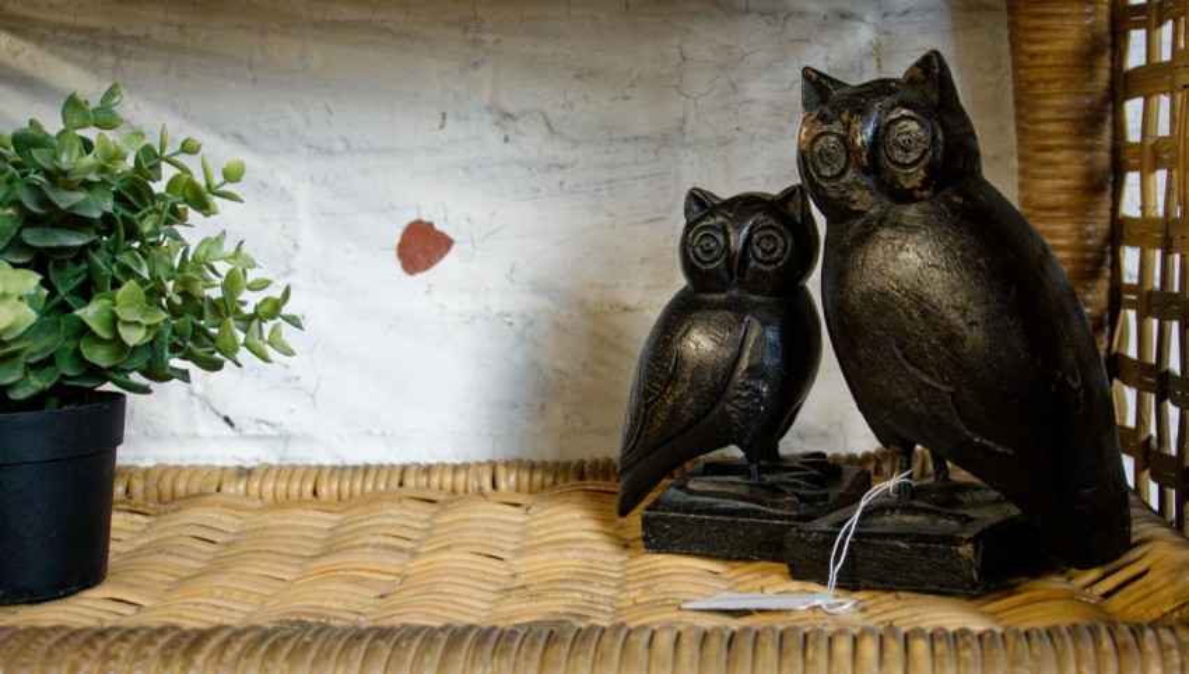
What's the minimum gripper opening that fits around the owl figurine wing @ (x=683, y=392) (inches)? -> 1.8 inches
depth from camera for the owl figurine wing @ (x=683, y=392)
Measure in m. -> 0.865 meters
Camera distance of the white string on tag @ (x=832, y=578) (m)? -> 0.794 meters
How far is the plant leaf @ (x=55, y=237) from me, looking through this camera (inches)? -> 31.5 inches
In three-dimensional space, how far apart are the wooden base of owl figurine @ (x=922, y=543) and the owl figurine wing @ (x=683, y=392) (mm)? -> 139 millimeters
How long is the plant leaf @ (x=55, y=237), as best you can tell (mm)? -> 31 millimeters
